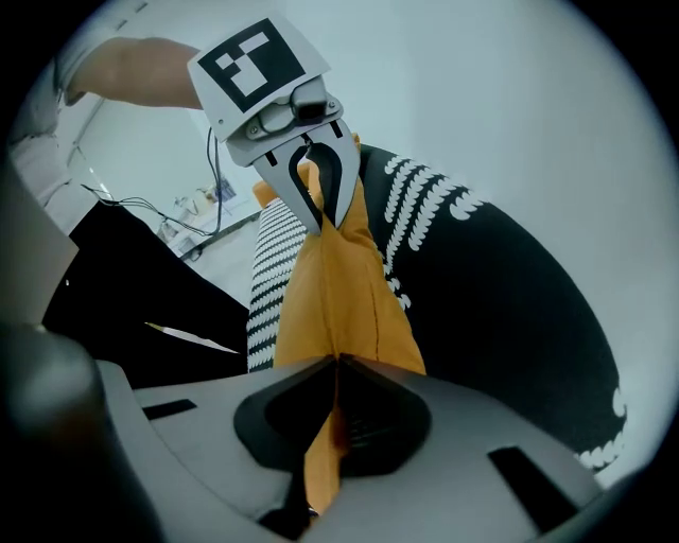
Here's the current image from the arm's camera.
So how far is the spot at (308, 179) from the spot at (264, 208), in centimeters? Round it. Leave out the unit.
37
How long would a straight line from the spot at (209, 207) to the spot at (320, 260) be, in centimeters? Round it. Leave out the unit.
215
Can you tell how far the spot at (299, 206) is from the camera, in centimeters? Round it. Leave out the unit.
14
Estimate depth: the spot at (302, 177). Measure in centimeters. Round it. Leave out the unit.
99
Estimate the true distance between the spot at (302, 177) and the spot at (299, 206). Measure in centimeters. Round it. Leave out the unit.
107
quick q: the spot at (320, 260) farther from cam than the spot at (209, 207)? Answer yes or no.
No.
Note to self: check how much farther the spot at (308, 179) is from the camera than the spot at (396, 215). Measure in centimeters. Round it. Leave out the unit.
60
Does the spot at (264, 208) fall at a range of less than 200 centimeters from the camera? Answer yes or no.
Yes.
